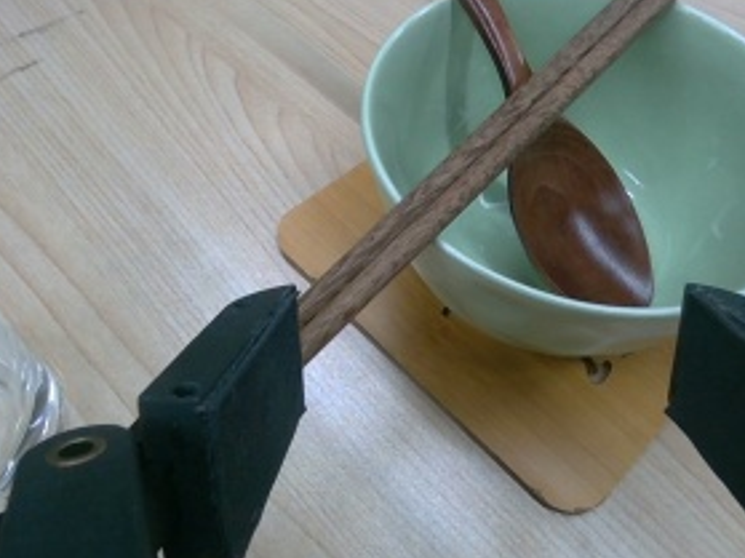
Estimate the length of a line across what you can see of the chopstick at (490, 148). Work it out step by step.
Physical span: about 1.1 cm
Edge pixels: (473, 131), (507, 165)
Span in pixels = sqrt((507 - 473)^2 + (165 - 131)^2) = 48 px
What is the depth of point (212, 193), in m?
0.215
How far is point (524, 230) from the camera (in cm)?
17.4
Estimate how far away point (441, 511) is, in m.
0.163
